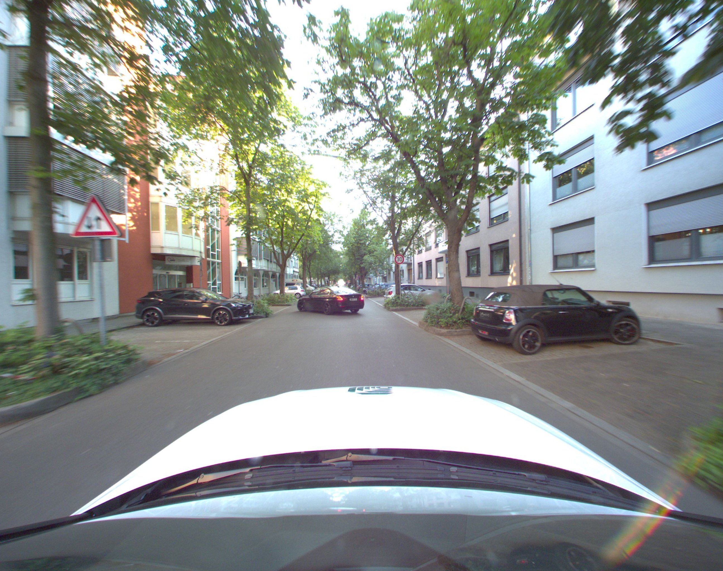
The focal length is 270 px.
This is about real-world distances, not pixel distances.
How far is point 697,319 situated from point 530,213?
7445 millimetres

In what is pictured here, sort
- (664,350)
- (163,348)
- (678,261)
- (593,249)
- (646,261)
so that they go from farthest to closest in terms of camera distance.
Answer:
(593,249) > (646,261) > (678,261) > (163,348) > (664,350)

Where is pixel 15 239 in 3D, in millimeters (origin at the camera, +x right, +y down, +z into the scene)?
(-11342, -1406, 8748)

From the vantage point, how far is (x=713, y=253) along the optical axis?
702cm

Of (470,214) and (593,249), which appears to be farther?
(593,249)

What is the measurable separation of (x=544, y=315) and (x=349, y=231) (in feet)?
96.5

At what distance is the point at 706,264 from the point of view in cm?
696

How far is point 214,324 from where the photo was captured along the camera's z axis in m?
11.1

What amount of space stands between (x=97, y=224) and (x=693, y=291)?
546 inches

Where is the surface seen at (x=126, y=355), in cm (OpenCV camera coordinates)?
(-442, 131, 499)

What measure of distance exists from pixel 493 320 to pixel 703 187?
6.86 m

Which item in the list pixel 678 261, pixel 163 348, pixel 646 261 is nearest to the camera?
pixel 163 348

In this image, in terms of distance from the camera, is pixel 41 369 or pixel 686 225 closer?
pixel 41 369

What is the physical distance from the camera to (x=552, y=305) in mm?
5849

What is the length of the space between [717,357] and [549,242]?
8468 millimetres

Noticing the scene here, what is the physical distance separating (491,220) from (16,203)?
21.0m

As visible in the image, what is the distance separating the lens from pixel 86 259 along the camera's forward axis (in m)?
11.4

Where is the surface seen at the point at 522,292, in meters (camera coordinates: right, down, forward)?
(3.43, 0.19, 5.95)

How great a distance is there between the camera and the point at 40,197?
4.26 metres

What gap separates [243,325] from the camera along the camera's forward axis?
1116 centimetres

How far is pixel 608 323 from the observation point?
5983 millimetres

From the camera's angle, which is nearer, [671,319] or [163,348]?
[163,348]

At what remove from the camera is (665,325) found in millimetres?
7139
